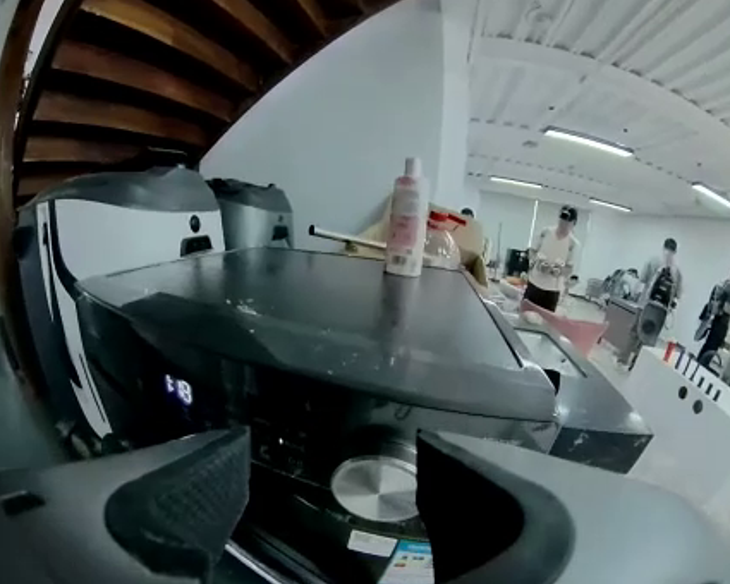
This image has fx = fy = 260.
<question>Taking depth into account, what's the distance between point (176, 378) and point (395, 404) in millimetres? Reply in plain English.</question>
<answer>182 mm</answer>
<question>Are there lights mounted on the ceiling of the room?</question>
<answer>Yes, there are lights on the ceiling.</answer>
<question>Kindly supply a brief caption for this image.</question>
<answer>Gripper facing a dark appliance indoors</answer>
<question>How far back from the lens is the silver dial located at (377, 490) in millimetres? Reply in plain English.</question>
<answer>That's 135 mm.</answer>
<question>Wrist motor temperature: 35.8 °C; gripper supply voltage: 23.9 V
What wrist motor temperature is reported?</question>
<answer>35.8 °C</answer>
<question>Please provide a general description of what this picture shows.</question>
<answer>A wide-angle view from a gripper shows a dark appliance with a control panel, a bottle standing on top of it, and several people in a bright white room beyond.</answer>
